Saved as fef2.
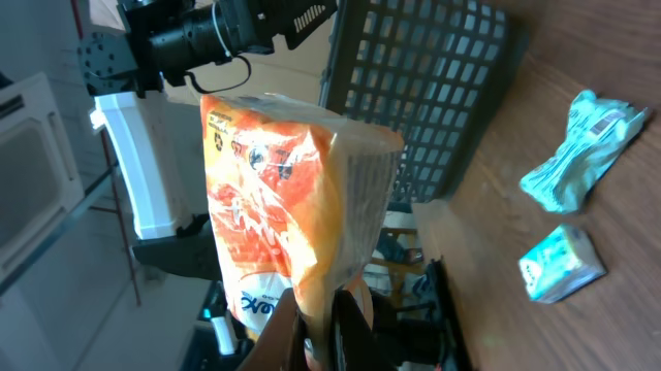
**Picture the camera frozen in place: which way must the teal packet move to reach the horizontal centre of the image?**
left

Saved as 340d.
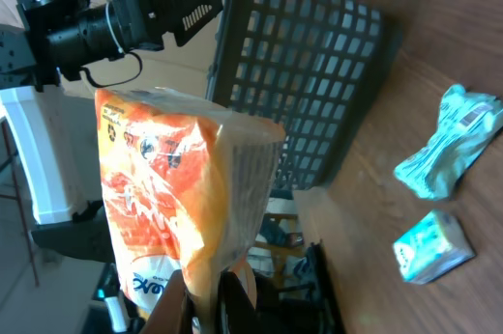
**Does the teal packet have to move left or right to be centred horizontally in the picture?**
left

